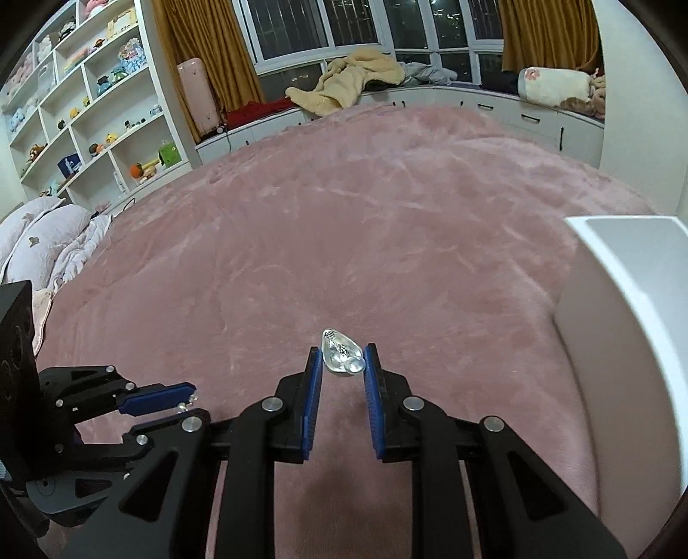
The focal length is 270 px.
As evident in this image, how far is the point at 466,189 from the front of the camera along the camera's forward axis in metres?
0.322

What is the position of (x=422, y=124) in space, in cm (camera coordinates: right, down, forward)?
(17.6, -36.4, 49.7)

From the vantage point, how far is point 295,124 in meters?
1.411

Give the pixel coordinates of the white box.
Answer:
(619, 336)

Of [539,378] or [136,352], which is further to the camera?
[136,352]

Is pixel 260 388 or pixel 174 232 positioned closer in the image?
pixel 260 388

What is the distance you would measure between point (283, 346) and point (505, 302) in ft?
0.633

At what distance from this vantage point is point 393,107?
0.817 meters

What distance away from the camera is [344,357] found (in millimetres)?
117

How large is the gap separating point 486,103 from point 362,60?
99.3 centimetres

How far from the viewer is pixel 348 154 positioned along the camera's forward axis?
0.456 meters

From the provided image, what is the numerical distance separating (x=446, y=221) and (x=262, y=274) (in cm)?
21.7

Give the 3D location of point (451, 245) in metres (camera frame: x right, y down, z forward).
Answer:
(0.110, -0.041, 0.252)

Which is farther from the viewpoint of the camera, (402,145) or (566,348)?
(402,145)

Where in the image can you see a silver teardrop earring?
(340, 353)

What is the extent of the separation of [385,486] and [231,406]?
133 mm

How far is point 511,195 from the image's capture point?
0.978ft

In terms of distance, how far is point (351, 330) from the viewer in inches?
8.38

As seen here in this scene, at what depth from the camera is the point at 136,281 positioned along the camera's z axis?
13.34 inches
